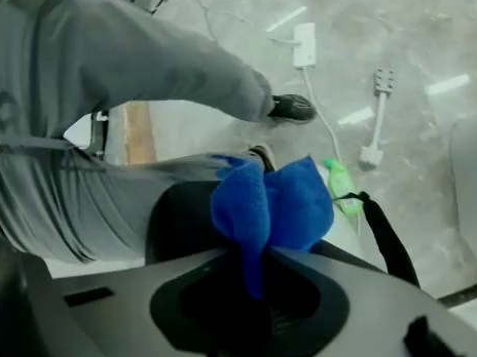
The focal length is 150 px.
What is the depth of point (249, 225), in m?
0.10
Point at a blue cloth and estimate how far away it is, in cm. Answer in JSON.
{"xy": [283, 207], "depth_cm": 10.5}
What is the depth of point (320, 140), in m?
0.55
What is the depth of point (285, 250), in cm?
9.3
